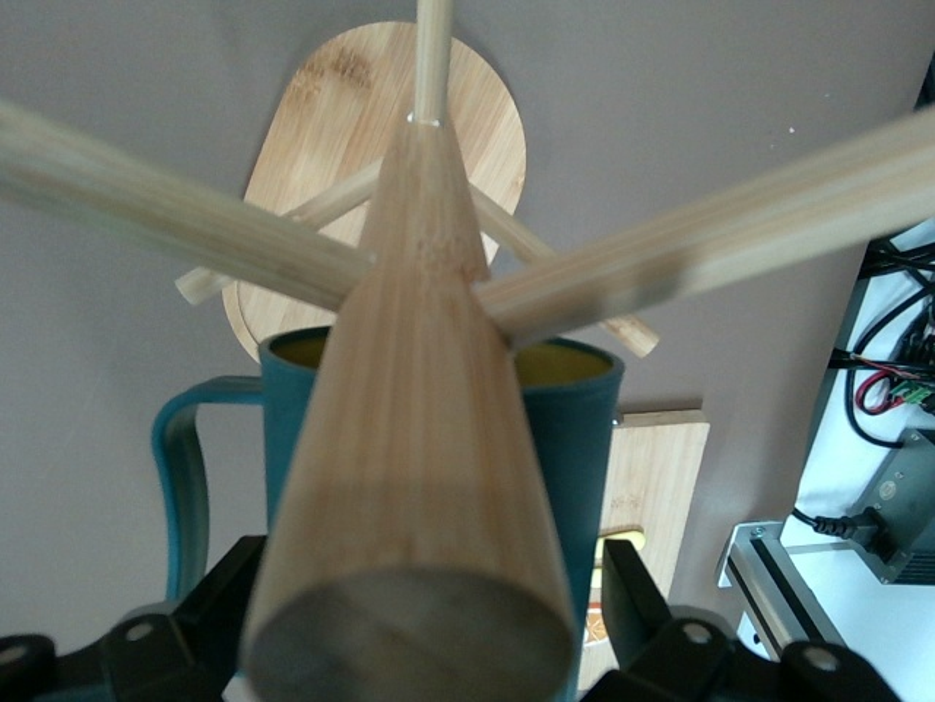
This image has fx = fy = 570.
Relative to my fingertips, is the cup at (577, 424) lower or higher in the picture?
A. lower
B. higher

B

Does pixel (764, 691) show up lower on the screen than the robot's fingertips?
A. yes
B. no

A

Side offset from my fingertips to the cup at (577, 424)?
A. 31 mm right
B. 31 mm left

A

